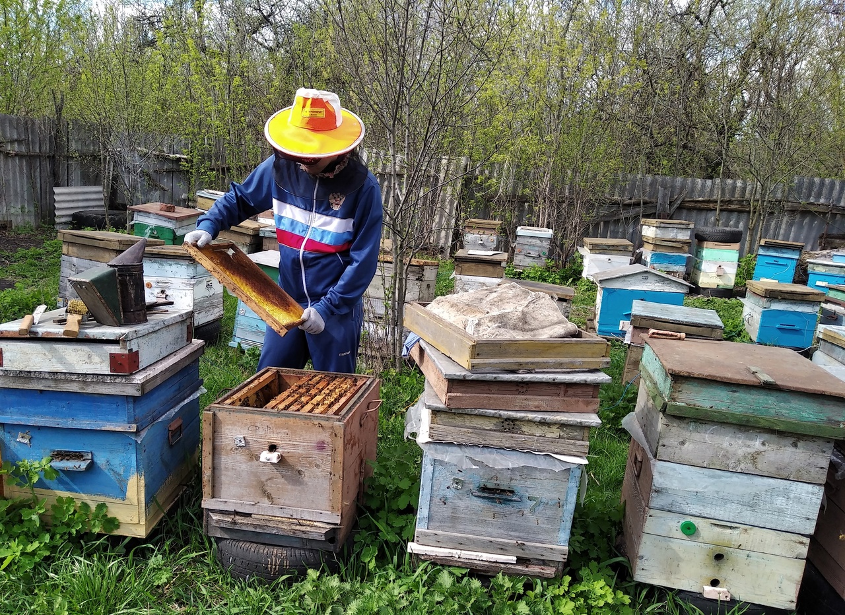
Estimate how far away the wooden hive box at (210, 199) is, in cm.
745.7
